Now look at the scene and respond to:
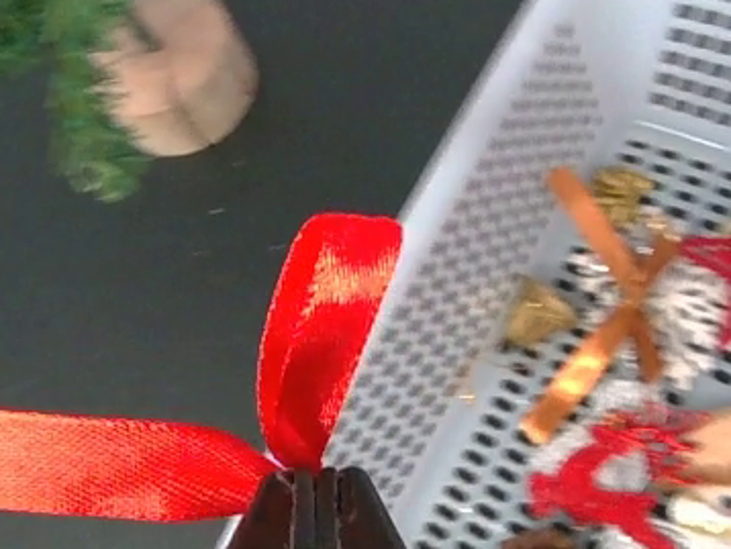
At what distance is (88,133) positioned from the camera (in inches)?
12.67

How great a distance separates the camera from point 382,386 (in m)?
0.331

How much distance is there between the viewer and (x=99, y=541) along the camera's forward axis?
41.6 centimetres

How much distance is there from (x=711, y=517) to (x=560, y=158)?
170 mm

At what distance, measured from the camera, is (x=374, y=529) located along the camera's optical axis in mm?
76

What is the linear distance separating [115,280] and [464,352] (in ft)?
0.706

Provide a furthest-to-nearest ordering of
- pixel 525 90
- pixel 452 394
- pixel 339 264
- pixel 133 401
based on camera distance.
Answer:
pixel 133 401
pixel 452 394
pixel 525 90
pixel 339 264

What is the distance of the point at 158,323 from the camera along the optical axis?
1.480 feet

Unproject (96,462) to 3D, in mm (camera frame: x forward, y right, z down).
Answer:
(91, -31, 22)

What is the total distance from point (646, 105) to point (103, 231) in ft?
1.034

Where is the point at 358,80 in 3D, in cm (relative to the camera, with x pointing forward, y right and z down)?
(47.7, -0.5, -11.7)

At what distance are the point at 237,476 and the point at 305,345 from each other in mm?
18

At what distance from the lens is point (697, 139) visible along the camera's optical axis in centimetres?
41.2

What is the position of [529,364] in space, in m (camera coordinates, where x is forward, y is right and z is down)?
(0.396, 0.078, 0.043)

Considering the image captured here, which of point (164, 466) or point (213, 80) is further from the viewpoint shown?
point (213, 80)

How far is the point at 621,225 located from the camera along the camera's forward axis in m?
0.400

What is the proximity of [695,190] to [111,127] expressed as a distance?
28.1 cm

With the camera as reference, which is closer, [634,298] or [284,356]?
[284,356]

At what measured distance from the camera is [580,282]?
402 mm

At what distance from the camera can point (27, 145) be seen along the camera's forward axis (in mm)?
514

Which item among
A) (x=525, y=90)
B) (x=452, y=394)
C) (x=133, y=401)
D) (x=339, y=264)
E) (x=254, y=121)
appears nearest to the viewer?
(x=339, y=264)

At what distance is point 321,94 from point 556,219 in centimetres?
16.2

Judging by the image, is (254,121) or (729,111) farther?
(254,121)
